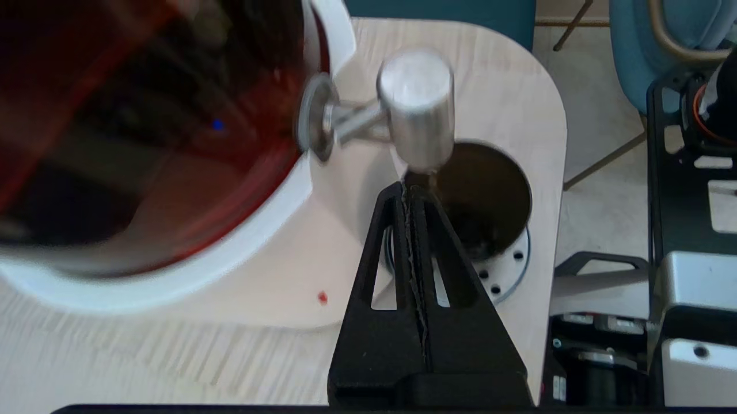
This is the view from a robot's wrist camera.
<question>how much further is the spot at (128, 338) than the dispenser tap at pixel (416, 106) from the cam</question>
<answer>Approx. 28.0 centimeters.</answer>
<question>I want to know how far the round steel drip tray at pixel (506, 270) is from the camera.</question>
<answer>Approx. 30.7 centimeters.</answer>
<question>Which one's nearer, the spot at (524, 214) or the spot at (191, 53)?</question>
<answer>The spot at (191, 53).</answer>
<question>what depth is the spot at (60, 233) at</question>
<answer>Approx. 12.7 centimeters.</answer>
<question>how far past the spot at (249, 79) is the spot at (596, 255), depth-wise</question>
<answer>Approx. 68.9 centimeters.</answer>
<question>How far back from the lens is the spot at (170, 153)?</question>
<answer>Approx. 12.8 centimeters.</answer>
<question>How far is the round steel drip tray at pixel (506, 270) located from the dispenser tap at pixel (416, 106)?</question>
<answer>Approx. 22.4 centimeters.</answer>
